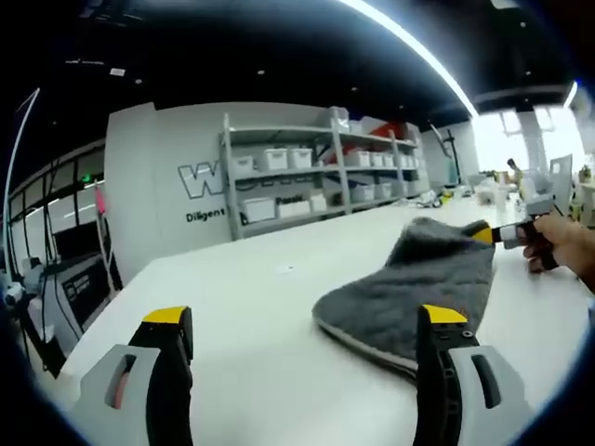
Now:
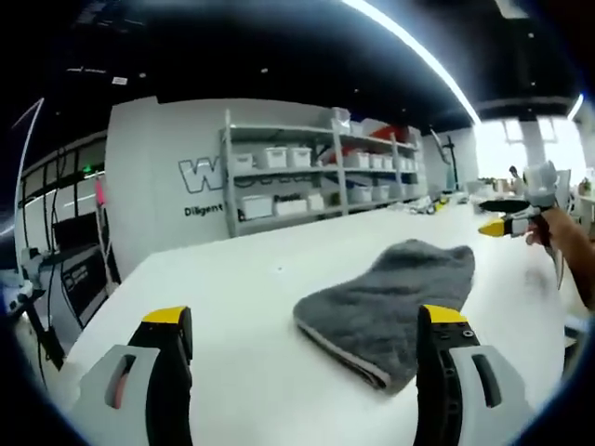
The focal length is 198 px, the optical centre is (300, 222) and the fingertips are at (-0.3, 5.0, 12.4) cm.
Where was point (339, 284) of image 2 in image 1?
[359, 279]
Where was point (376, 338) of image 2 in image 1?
[414, 333]
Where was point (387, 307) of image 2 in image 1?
[416, 298]
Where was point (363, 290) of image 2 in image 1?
[387, 282]
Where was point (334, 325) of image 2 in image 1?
[363, 323]
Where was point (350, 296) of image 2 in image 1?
[375, 290]
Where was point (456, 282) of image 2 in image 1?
[481, 266]
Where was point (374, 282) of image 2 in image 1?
[396, 273]
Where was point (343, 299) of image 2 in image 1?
[368, 293]
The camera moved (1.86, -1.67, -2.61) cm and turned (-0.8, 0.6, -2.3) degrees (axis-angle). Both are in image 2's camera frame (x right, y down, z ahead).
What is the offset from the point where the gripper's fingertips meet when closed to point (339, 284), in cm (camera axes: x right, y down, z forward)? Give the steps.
Match in image 1: (359, 279)
Lens distortion: too large to triangulate
Depth by eye ≈ 29.2 cm
Right of the camera ≈ 6.1 cm
Down from the camera ≈ 9.7 cm
From the fingertips = (right, down, depth) - fingertips = (6.1, 9.7, 29.2) - (-0.3, 5.0, 12.4) = (6.4, 4.7, 16.8) cm
Between the fingers? no
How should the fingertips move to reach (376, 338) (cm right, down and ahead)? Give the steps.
Match in image 1: (414, 333)
Lens distortion: too large to triangulate
Depth by eye ≈ 16.6 cm
Right of the camera ≈ 7.8 cm
Down from the camera ≈ 11.9 cm
From the fingertips = (right, down, depth) - fingertips = (7.8, 11.9, 16.6) - (-0.3, 5.0, 12.4) = (8.1, 6.9, 4.2) cm
Between the fingers? no
